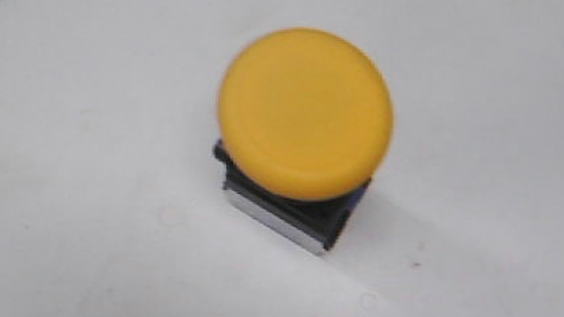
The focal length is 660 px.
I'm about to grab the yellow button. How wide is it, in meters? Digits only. 0.038
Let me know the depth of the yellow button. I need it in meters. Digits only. 0.143
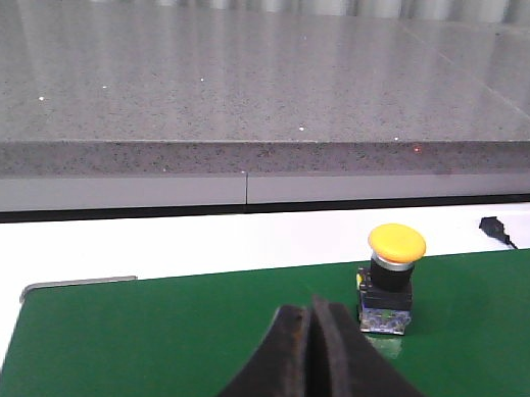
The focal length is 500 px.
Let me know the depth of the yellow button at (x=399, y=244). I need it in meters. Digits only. 0.320
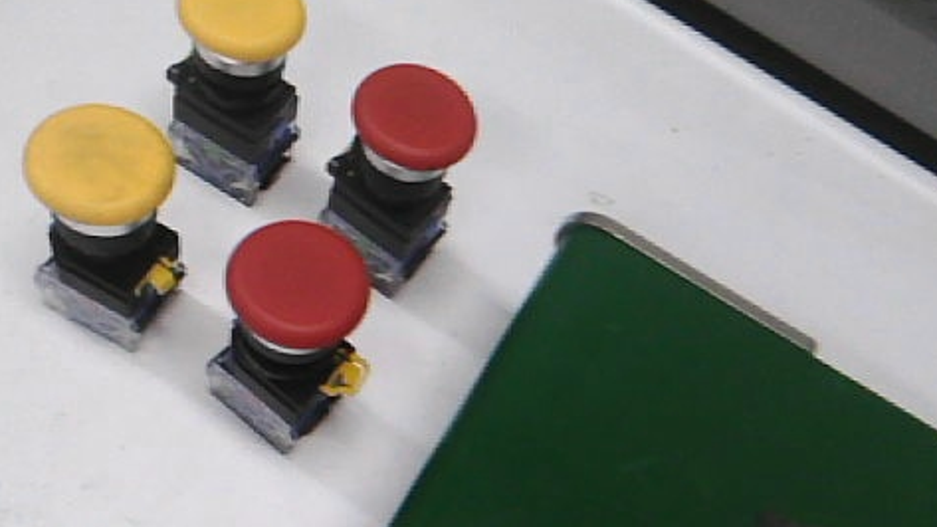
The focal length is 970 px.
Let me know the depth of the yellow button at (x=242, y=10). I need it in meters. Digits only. 0.289
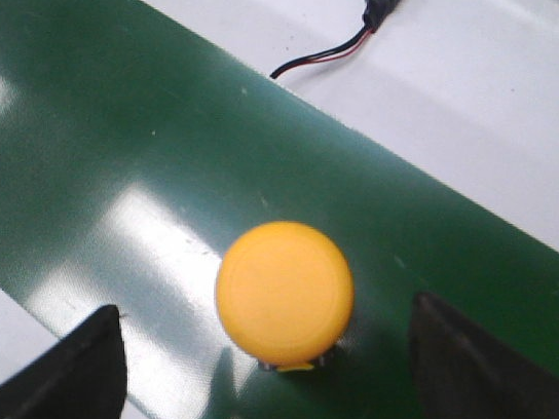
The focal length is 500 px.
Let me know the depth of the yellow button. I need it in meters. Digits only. 0.128
